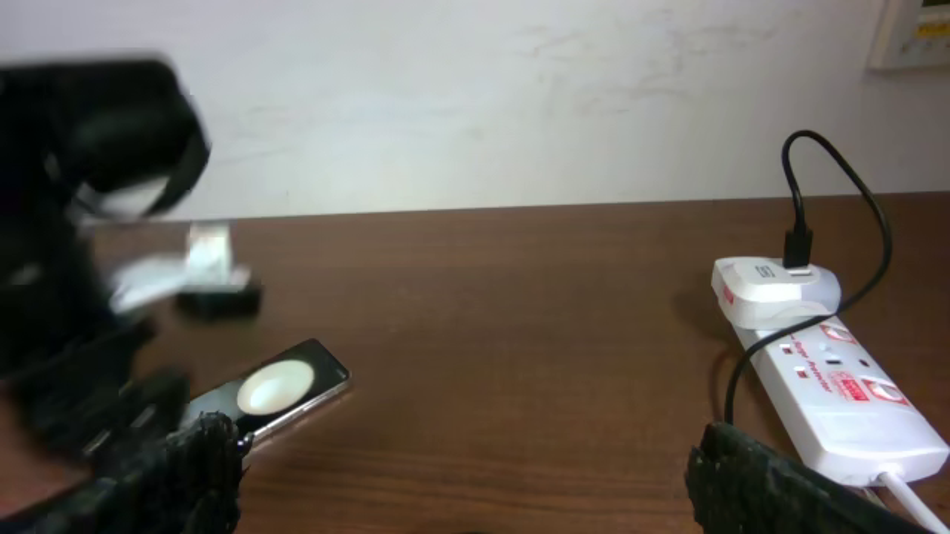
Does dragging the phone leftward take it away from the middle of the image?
yes
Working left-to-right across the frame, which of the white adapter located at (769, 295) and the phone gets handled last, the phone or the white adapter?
the white adapter
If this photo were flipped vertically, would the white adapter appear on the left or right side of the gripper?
right
